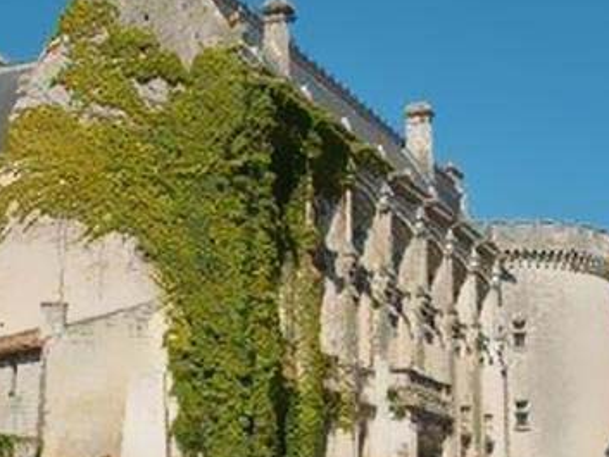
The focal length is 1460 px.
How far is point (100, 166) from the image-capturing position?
45695mm

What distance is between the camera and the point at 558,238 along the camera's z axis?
237 feet

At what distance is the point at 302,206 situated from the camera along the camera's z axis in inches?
1844

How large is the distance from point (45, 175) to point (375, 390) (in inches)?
526

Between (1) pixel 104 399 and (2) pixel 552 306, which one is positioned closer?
(1) pixel 104 399

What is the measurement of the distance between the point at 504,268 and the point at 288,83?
88.6 feet

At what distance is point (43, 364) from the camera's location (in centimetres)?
4223

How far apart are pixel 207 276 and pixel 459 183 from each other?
3462 cm

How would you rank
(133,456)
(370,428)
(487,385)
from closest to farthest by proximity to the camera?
(133,456) → (370,428) → (487,385)

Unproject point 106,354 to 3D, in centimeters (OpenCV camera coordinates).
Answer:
(-567, 359, 4180)

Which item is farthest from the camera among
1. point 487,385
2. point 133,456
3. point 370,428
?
point 487,385

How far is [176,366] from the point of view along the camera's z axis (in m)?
41.5

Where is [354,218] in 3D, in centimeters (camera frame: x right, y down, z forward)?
(180, -37, 5243)

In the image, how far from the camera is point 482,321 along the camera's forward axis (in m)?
66.6

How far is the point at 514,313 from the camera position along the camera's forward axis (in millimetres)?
70878

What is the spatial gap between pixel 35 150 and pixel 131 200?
4721 mm

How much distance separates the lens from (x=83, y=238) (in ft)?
149

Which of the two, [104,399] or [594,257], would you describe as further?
[594,257]

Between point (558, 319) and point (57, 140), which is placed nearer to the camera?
point (57, 140)

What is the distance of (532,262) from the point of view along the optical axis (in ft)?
235

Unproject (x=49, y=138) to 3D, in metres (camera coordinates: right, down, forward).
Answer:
(-8.24, -2.90, 47.06)

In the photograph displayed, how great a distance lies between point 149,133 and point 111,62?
3241 mm

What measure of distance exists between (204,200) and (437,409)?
14345mm
